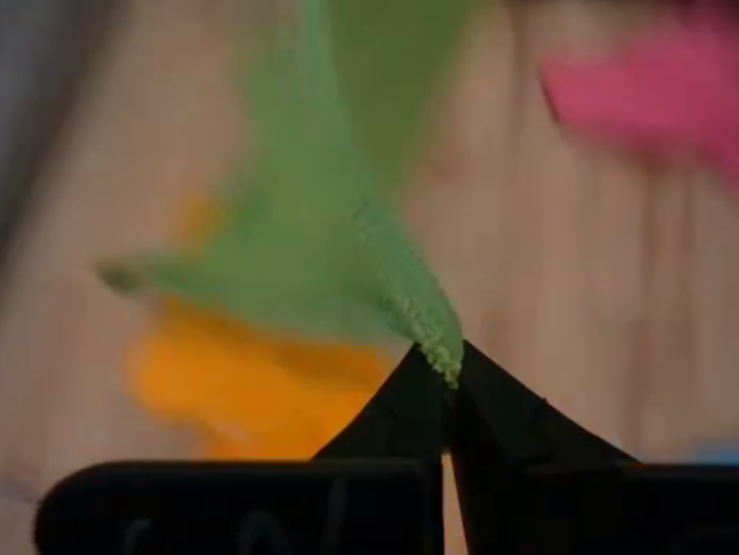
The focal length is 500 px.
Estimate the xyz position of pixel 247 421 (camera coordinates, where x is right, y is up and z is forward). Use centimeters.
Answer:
(-8.1, -9.6, 33.8)

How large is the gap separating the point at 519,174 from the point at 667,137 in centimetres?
15.3

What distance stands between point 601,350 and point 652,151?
20.0cm

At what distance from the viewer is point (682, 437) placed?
14.90 inches

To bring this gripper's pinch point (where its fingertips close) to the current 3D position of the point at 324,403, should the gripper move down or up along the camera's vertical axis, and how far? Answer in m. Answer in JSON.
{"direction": "down", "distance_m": 0.065}

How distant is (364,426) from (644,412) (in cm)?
39.4

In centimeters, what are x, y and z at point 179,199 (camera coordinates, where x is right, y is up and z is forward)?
(-14.3, 5.9, 38.7)

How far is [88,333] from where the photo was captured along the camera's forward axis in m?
0.357

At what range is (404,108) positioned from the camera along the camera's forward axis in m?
0.438

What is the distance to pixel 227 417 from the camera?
1.114 ft

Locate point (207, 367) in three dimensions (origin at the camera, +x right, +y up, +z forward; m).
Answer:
(-0.111, -0.062, 0.350)

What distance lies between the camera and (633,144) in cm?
44.8

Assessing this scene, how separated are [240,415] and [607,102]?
1.337ft

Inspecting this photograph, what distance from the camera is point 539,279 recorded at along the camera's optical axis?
16.10 inches

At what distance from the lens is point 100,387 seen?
34.7 cm

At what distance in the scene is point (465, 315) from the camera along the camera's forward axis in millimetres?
397

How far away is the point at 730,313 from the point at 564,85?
251mm

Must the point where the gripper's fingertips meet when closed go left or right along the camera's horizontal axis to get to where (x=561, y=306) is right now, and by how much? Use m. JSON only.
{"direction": "right", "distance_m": 0.142}

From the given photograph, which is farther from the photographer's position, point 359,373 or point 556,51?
point 556,51

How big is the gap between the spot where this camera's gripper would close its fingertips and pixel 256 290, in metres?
0.273

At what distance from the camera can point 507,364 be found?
15.24 inches

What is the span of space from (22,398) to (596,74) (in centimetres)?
52.5

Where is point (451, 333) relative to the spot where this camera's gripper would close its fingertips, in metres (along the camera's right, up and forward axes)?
(-0.001, 0.009, -0.006)
